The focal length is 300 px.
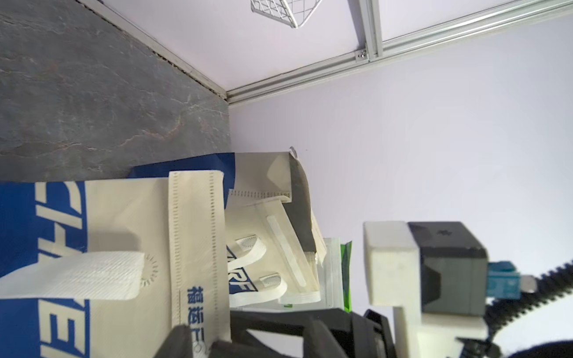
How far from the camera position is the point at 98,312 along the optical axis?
158 mm

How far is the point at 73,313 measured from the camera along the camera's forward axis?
155 mm

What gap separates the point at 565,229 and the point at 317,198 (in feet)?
1.512

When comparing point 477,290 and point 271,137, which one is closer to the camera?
point 477,290

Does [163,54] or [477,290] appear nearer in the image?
[477,290]

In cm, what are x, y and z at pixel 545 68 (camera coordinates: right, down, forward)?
(49.8, -20.4, 66.0)

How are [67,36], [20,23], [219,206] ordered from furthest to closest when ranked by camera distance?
[67,36] > [20,23] > [219,206]

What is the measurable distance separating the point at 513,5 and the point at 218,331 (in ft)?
2.600

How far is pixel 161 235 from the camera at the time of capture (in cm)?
15.8

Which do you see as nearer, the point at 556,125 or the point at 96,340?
the point at 96,340

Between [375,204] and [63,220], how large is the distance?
26.35 inches

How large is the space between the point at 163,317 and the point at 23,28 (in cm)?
37.9

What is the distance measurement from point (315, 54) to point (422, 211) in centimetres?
41.6

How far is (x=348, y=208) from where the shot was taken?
75.6 centimetres

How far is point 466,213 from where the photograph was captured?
68.8 centimetres

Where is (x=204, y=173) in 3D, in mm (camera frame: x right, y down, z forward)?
(-46, -3, 159)

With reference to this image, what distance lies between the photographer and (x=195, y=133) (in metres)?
0.633

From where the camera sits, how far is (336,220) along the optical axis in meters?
0.763

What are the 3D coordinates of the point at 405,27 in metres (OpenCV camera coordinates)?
(0.250, -0.305, 0.678)

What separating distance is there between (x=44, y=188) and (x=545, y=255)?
808mm

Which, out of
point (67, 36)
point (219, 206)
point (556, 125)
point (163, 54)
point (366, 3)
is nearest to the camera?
point (219, 206)

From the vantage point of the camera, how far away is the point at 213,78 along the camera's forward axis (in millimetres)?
760

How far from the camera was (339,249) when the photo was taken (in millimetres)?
538
